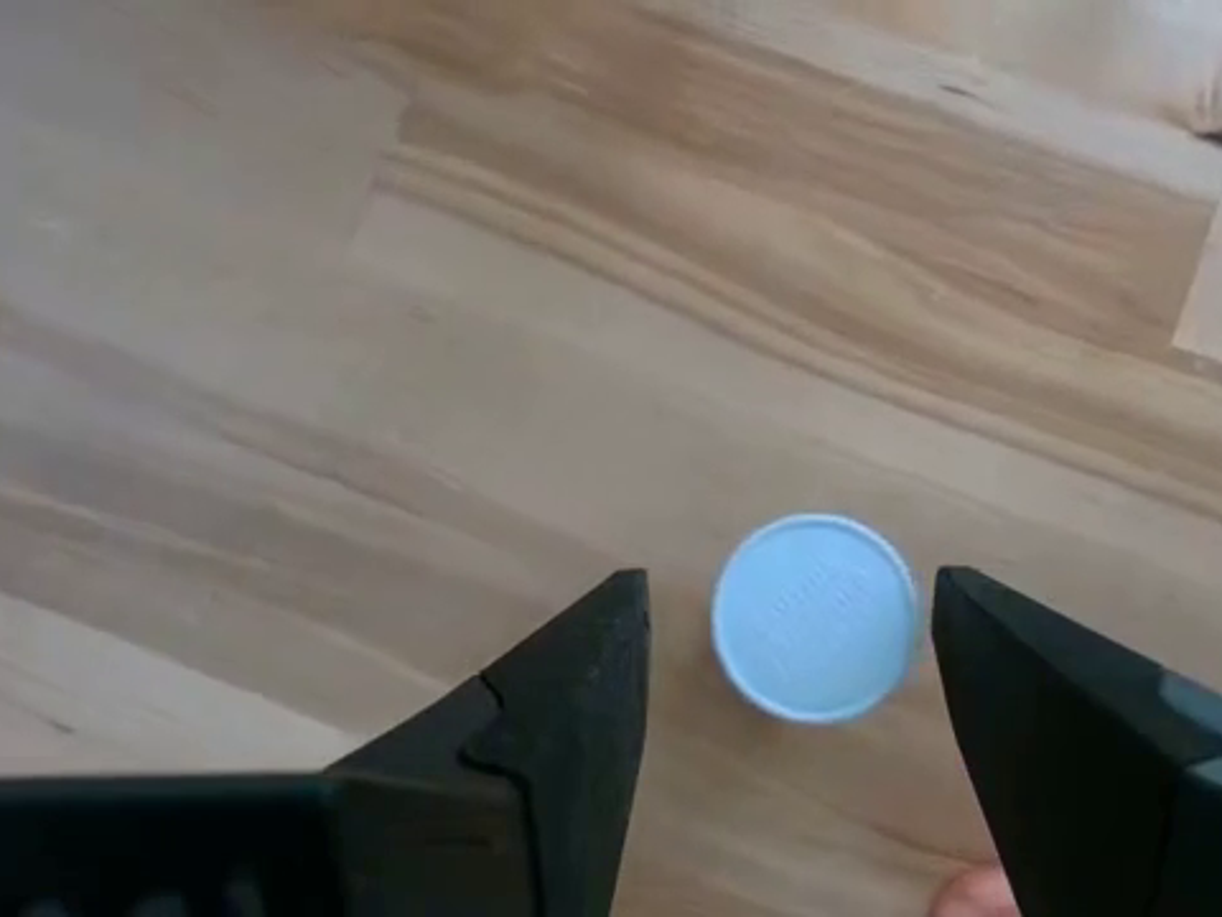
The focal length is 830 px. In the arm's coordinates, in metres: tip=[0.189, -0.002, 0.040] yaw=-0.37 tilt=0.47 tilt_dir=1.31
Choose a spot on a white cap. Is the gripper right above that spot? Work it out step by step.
White cap: pixel (815, 612)
Going straight down, the gripper lands at: (806, 598)
Gap right in the image ≈ 0.001 m
Gap up in the image ≈ -0.001 m
Image right, in the arm's axes = (cos(yaw), sin(yaw)) = (cos(-0.37), sin(-0.37)) = (0.932, -0.362)
Image up, in the arm's axes = (-sin(yaw), cos(yaw)) = (0.362, 0.932)
Move = gap right × image right + gap up × image up = 0.001 × (0.932, -0.362) + (-0.001) × (0.362, 0.932) = (0.001, -0.001) m
New position = tip + move = (0.189, -0.002) + (0.001, -0.001) = (0.190, -0.003) m
Distance to move = √(0.001² + (-0.001)²) = 0.001 m
Lined up (within 0.02 m)? 0.001 < 0.02, so yes
